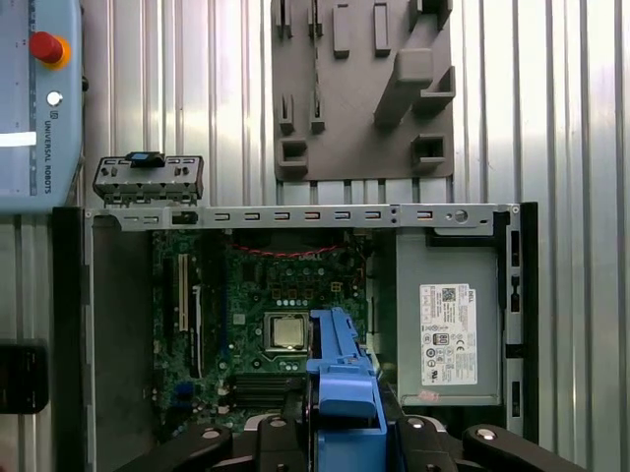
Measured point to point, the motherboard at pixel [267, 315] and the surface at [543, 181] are 14.0 inches apart.
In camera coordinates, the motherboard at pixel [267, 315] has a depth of 17.2 inches.
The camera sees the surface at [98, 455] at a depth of 11.9 inches.
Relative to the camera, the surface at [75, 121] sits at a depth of 16.5 inches.
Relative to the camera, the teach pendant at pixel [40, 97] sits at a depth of 16.6 inches.
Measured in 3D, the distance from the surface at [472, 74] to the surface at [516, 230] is 10.0 inches.
